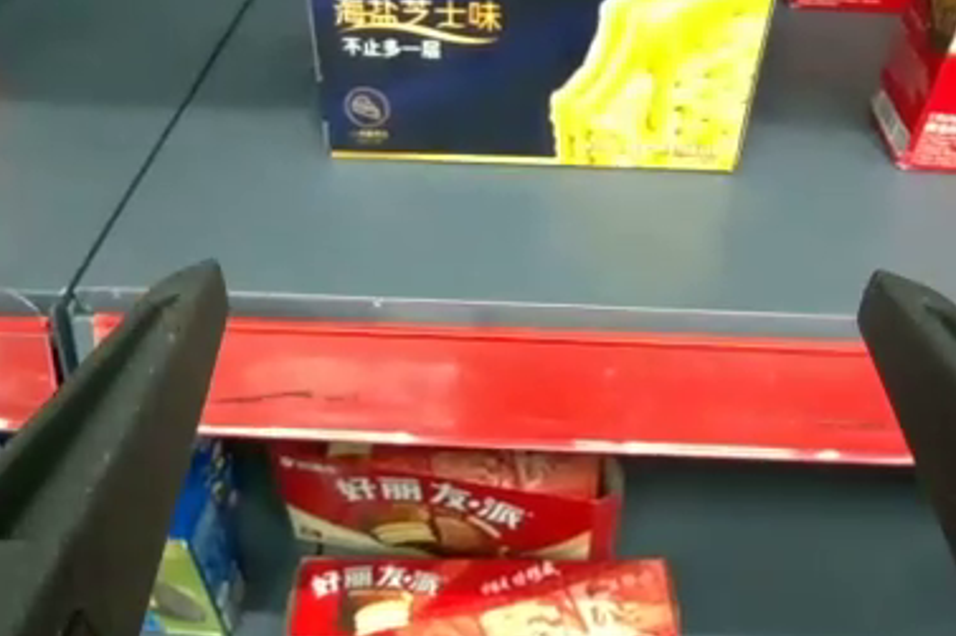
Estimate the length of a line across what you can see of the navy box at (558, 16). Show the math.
Actual size ~ 16.7 cm
Edges: (310, 16), (772, 16)
Size in pixels = 772 - 310 = 462 px
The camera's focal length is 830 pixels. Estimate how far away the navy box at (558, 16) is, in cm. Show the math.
Depth = focal length * actual size / size in pixels = 830 * 16.7 / 462 = 30.0 cm
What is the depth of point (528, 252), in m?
0.295
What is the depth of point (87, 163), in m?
0.328
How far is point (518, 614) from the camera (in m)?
0.527
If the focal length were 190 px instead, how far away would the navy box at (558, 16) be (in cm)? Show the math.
Depth = focal length * actual size / size in pixels = 190 * 16.7 / 462 = 6.9 cm
